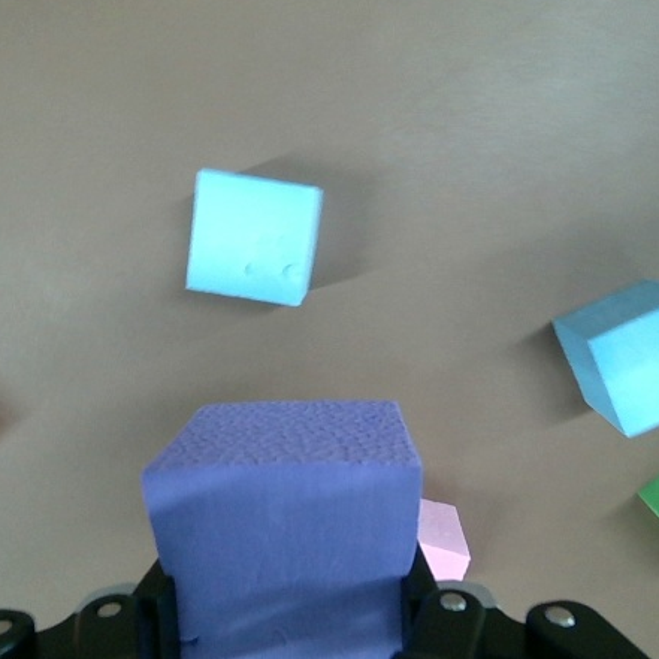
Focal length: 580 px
The light blue block at (256, 224) lies at roughly 290 mm from the camera.
A gripper closing on the light blue block at (256, 224) needs an opening of about 62 mm.
Taking depth into account, the purple block at (281, 504) and the light blue block at (256, 224) are 195 mm apart.
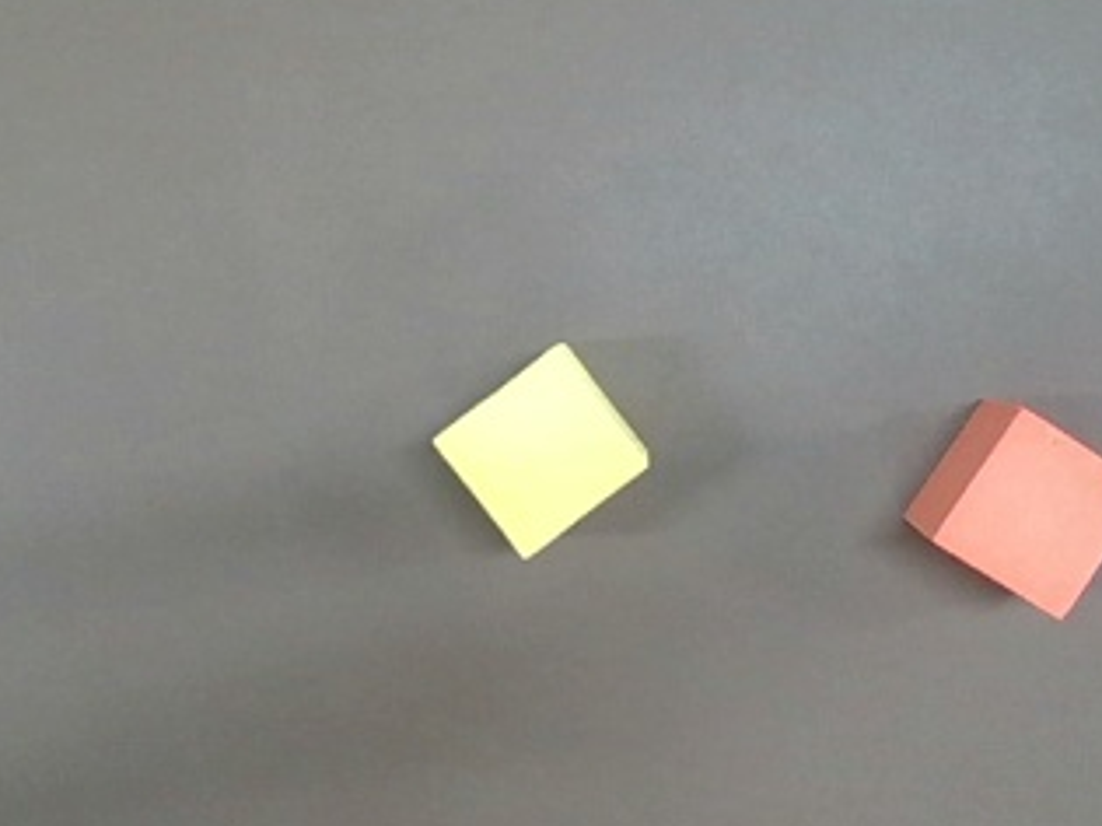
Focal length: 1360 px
The yellow block lies at roughly 529 mm from the camera.
A gripper closing on the yellow block needs an opening of about 63 mm.
Taking depth into account, the yellow block at (544, 453) and the orange cube at (1016, 498) are 184 mm apart.
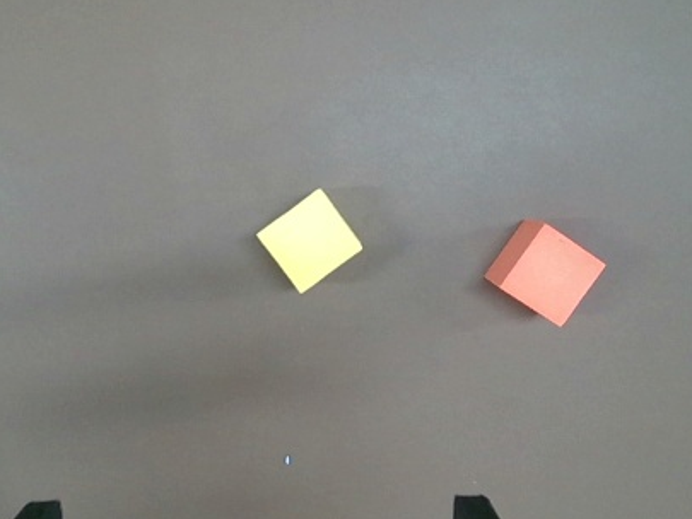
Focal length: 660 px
The orange cube at (544, 267) lies at roughly 526 mm from the camera.
A gripper closing on the orange cube at (544, 267) needs an opening of about 72 mm.
Taking depth into account, the orange cube at (544, 267) and the yellow block at (308, 239) are 189 mm apart.
